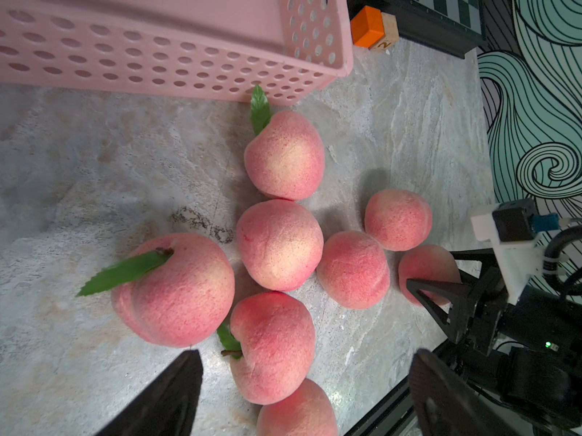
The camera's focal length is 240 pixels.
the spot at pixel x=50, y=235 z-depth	0.18 m.
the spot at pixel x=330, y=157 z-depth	0.30 m.
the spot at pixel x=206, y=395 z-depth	0.22 m.
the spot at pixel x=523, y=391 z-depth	0.32 m.
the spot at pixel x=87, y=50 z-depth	0.15 m.
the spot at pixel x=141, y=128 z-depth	0.21 m.
